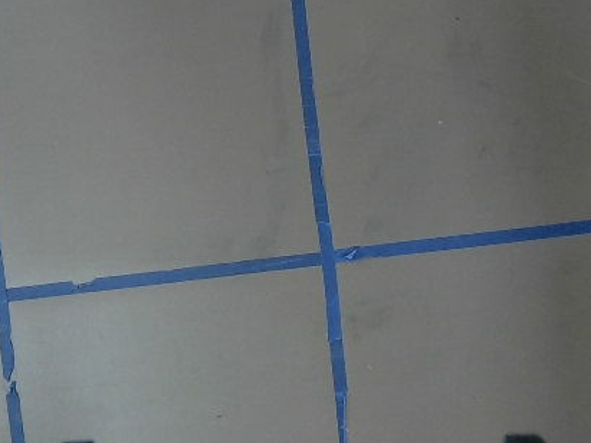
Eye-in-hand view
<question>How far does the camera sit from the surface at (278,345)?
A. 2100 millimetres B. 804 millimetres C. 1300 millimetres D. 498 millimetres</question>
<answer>D. 498 millimetres</answer>
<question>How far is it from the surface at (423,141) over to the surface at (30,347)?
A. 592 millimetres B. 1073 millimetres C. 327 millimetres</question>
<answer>C. 327 millimetres</answer>
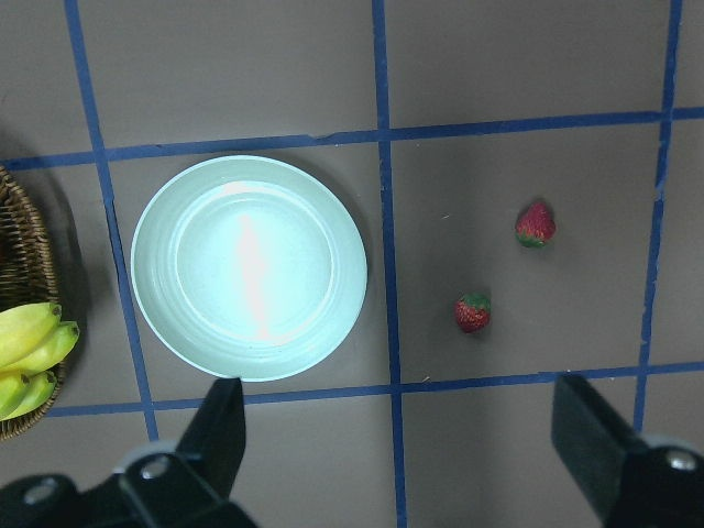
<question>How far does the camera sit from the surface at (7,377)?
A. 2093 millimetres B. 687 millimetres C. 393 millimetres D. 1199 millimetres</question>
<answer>C. 393 millimetres</answer>
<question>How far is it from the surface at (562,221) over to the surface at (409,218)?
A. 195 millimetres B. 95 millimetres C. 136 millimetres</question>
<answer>C. 136 millimetres</answer>
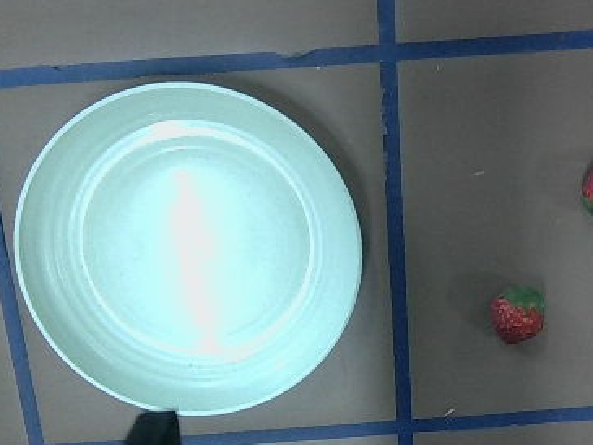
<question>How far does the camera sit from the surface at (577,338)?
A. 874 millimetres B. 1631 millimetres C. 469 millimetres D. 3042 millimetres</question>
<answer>C. 469 millimetres</answer>
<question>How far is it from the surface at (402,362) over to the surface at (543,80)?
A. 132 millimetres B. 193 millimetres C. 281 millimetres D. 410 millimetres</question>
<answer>B. 193 millimetres</answer>
